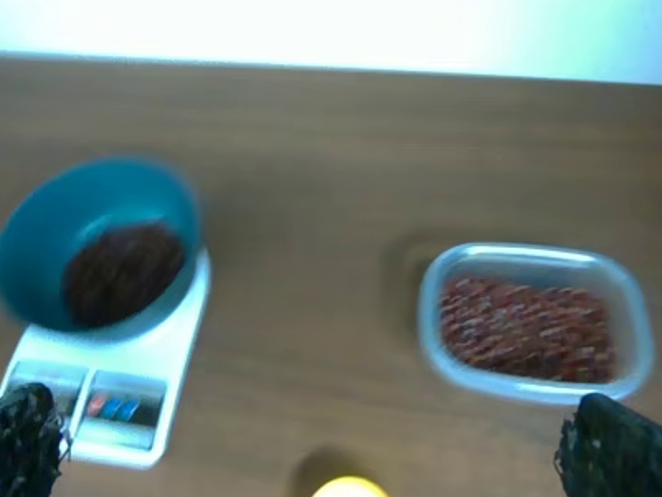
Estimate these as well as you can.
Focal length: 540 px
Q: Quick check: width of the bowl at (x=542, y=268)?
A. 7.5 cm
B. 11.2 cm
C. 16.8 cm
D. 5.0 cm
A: C
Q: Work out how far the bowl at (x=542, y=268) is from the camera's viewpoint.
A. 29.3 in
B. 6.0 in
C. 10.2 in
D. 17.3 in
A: D
